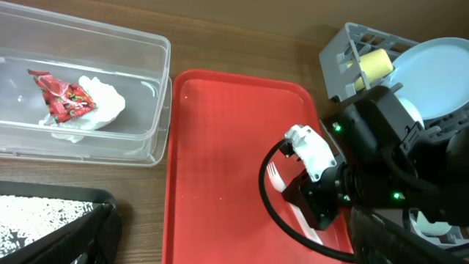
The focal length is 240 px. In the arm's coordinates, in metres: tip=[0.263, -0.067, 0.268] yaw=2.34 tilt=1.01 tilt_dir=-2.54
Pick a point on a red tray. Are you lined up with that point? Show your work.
Red tray: pixel (235, 113)
Where the gripper would land if lowered straight down: (179, 253)
Error right in the image ≈ 0.077 m
Error up in the image ≈ 0.249 m
Image right, in the arm's axes = (cos(yaw), sin(yaw)) = (cos(2.34), sin(2.34)) = (-0.696, 0.718)
Image up, in the arm's axes = (-sin(yaw), cos(yaw)) = (-0.718, -0.696)
Move = error right × image right + error up × image up = 0.077 × (-0.696, 0.718) + 0.249 × (-0.718, -0.696) = (-0.232, -0.118) m
New position = tip + move = (0.263, -0.067) + (-0.232, -0.118) = (0.031, -0.185) m
Length of the move = √((-0.232)² + (-0.118)²) = 0.260 m
Lined up (within 0.02 m)? 0.260 ≥ 0.02, so no
